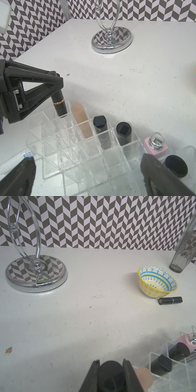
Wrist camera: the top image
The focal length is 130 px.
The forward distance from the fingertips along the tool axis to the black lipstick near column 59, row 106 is 12.3 centimetres.
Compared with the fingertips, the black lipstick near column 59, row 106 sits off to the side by 4.2 centimetres to the left.
